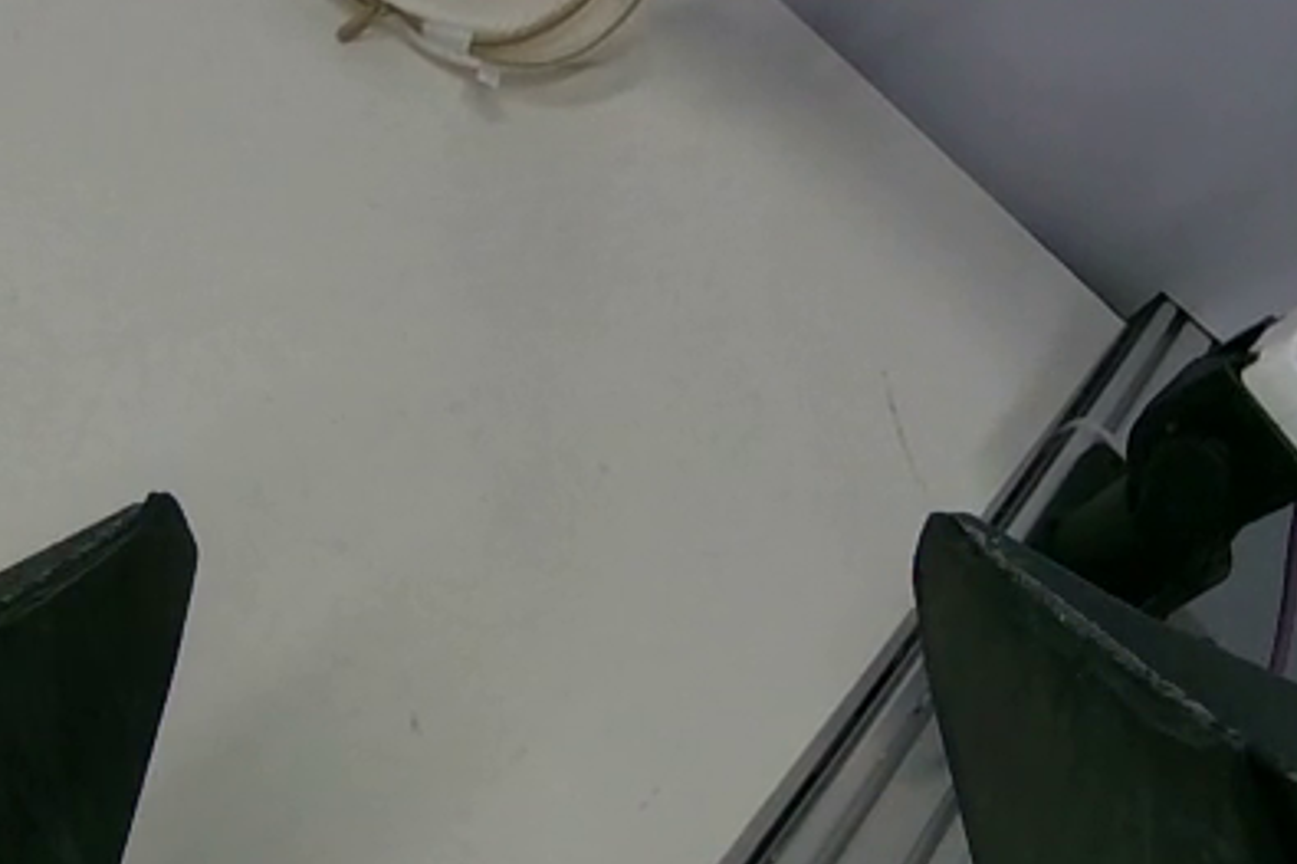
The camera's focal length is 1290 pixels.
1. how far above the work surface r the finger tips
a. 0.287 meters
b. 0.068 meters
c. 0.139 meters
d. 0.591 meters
a
